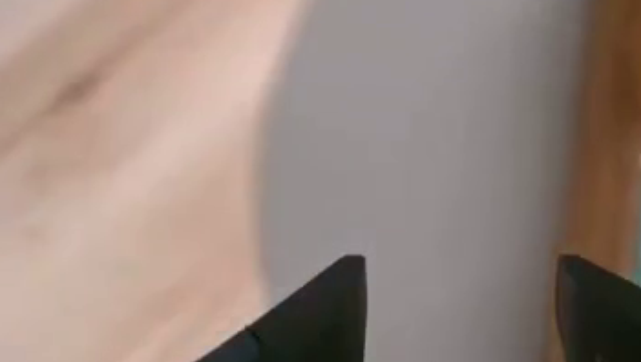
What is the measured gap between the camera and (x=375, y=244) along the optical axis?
0.258 m

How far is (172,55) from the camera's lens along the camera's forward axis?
0.801ft

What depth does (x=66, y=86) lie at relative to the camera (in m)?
0.240

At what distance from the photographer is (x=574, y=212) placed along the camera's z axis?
26.1cm

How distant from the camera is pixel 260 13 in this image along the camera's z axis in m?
0.248

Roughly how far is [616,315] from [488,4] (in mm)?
213

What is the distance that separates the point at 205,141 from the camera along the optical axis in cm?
24.8

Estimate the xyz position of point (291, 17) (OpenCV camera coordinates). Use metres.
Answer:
(-0.011, -0.068, 0.249)

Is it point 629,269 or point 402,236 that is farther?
point 402,236

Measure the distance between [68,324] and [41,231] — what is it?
38 millimetres

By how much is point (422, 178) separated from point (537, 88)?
70 mm

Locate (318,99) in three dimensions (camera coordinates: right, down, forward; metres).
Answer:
(0.000, -0.034, 0.251)

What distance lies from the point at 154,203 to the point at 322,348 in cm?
18.5

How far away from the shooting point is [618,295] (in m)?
0.078

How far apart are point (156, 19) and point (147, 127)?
0.138ft

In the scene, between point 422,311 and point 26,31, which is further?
point 422,311

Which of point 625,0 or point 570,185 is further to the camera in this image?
point 570,185

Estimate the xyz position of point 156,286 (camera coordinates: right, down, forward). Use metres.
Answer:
(-0.064, 0.042, 0.248)

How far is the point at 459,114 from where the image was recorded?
0.854ft

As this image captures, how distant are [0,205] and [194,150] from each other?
72mm

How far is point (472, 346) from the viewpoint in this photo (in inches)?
10.51
